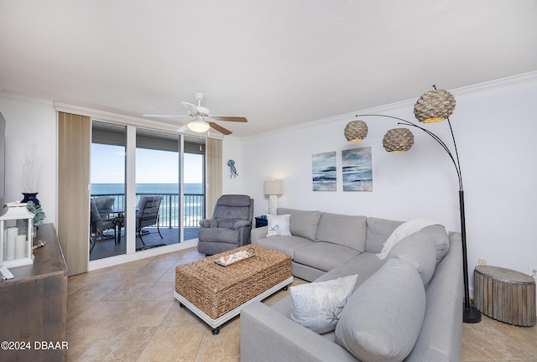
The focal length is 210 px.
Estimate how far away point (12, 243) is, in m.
1.572
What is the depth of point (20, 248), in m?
1.600
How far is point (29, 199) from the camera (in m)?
2.492
